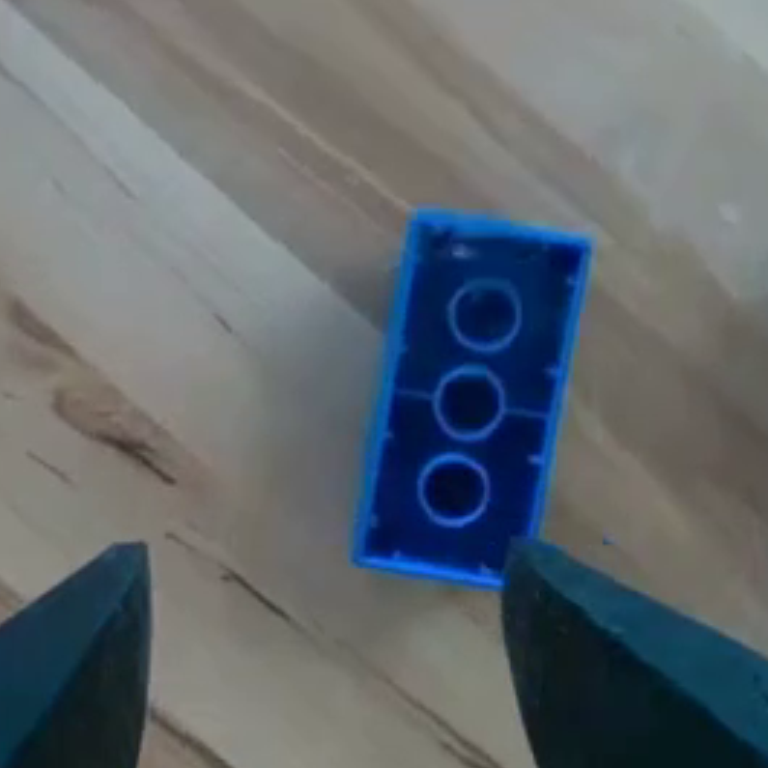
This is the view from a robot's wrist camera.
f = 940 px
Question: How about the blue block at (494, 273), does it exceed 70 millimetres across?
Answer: No

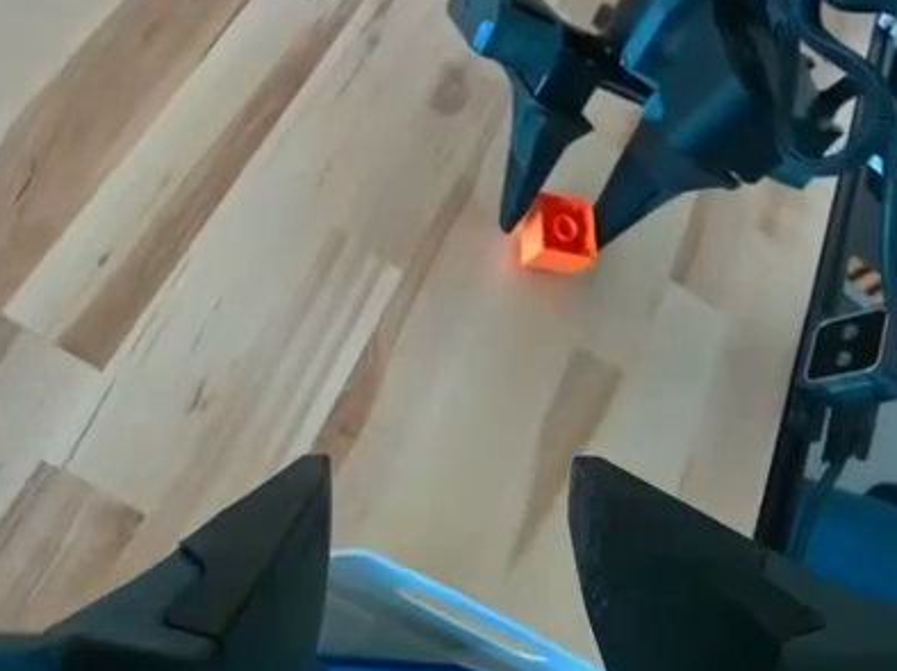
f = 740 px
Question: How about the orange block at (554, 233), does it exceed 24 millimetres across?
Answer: Yes

